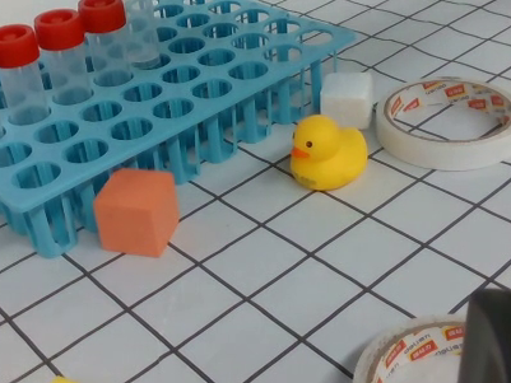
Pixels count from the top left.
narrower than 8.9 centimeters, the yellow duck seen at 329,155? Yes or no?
Yes
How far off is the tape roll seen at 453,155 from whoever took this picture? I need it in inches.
19.1
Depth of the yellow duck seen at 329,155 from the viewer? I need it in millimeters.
474
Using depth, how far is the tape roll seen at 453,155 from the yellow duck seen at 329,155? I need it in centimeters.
7.9
